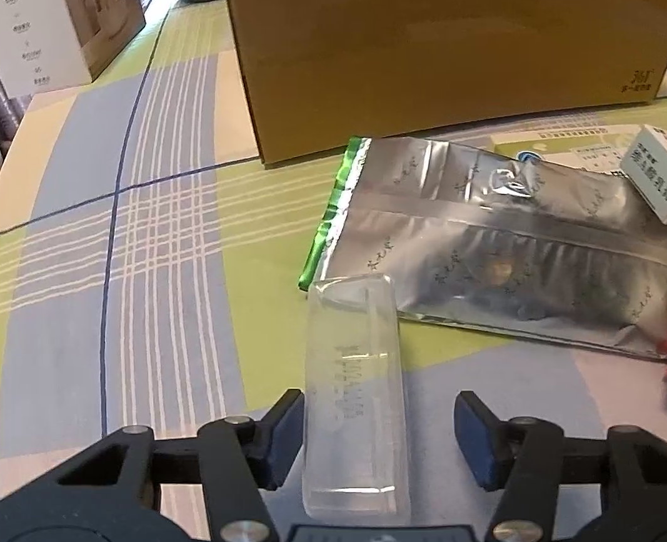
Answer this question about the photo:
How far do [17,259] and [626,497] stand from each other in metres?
0.338

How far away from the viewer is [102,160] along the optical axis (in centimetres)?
31.4

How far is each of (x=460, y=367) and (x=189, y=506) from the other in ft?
0.431

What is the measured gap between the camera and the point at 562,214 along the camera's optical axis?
178mm

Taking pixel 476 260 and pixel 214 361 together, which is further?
pixel 214 361

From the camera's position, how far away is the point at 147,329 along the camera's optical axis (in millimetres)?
225

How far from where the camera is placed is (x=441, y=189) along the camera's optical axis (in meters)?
0.194

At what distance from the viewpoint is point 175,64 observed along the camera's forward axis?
1.290 feet

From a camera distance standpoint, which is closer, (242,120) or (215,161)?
(215,161)

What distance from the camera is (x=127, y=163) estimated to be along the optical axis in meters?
0.309

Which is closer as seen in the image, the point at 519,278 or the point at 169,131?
the point at 519,278

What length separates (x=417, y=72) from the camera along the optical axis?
257mm

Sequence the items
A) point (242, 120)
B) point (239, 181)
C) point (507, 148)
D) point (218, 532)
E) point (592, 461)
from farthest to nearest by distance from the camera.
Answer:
point (242, 120)
point (239, 181)
point (507, 148)
point (592, 461)
point (218, 532)

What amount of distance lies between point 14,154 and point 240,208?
0.256 metres

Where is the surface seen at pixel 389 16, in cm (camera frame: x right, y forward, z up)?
(2.7, 22.2, 13.6)

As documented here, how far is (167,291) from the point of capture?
238 mm

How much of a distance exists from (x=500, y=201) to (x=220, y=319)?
14.1 centimetres

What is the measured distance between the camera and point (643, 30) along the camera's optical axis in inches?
10.01

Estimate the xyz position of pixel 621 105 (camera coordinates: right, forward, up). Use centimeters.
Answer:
(23.4, 31.7, 14.1)

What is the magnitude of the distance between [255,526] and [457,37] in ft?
0.864

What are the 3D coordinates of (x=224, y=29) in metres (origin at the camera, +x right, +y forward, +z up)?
(-0.119, 0.431, 0.250)

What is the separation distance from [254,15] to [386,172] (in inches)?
4.13

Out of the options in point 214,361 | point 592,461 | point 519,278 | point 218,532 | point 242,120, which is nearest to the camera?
point 218,532
